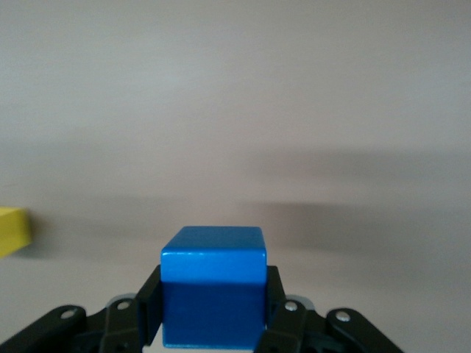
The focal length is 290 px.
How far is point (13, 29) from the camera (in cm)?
30.8
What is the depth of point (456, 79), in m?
0.273
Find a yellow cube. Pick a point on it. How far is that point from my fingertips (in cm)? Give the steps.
Where the fingertips would meet: at (218, 281), depth ~ 16.4 cm
Yellow cube: at (14, 230), depth ~ 33.7 cm
Ahead = object depth - fingertip depth = 33.7 - 16.4 = 17.3 cm
Right of the fingertips ~ -25.6 cm
Down from the fingertips ~ 0.4 cm
Distance = sqrt(ahead**2 + right**2 + down**2) = sqrt(17.3**2 + (-25.6)**2 + 0.4**2) = 30.9 cm
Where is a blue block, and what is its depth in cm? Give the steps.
Position in the image: (214, 295)
Edge pixels: (163, 288), (265, 288)
Size in pixels = 265 - 163 = 102 px
Physical size ~ 4.9 cm
Depth = focal length * physical size / size in pixels = 290 * 4.9 / 102 = 13.9 cm
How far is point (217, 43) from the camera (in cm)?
28.9
